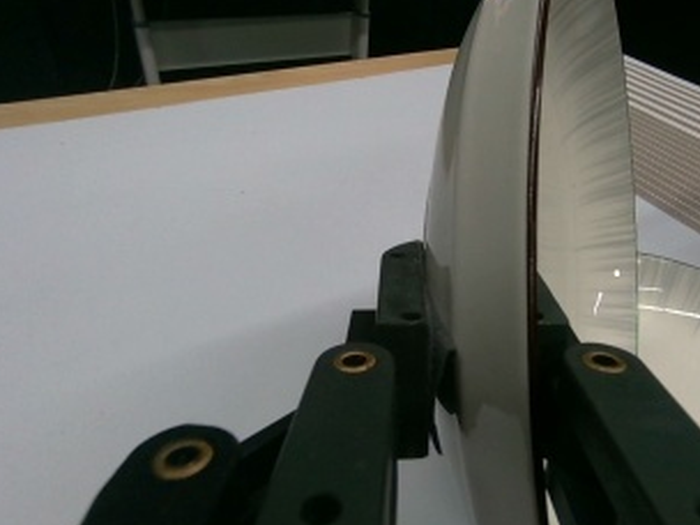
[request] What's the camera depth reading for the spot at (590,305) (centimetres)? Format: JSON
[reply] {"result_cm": 20.2}
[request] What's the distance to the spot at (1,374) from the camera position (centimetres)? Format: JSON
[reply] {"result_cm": 23.5}
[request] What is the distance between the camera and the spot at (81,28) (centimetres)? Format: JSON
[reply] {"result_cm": 155.8}
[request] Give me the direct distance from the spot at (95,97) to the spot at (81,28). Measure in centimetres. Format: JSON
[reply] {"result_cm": 132.8}
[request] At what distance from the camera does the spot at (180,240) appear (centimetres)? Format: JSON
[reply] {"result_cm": 31.1}
